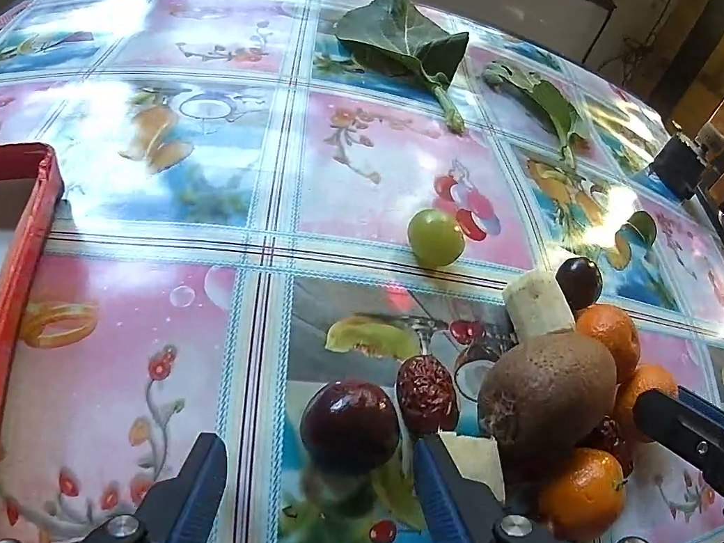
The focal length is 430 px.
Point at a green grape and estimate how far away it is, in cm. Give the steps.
Pixel: (434, 236)
Edge pixels: (421, 210), (448, 264)
Span in the image = √((448 - 421)² + (264 - 210)²) = 60 px
Actual span ≈ 2.6 cm
Distance from the camera = focal length × actual span / span in the image = 430 × 2.6 / 60 = 18.6 cm
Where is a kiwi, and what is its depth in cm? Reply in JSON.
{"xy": [546, 393], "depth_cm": 12.0}
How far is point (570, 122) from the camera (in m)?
0.271
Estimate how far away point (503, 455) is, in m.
0.130
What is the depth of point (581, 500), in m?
0.117
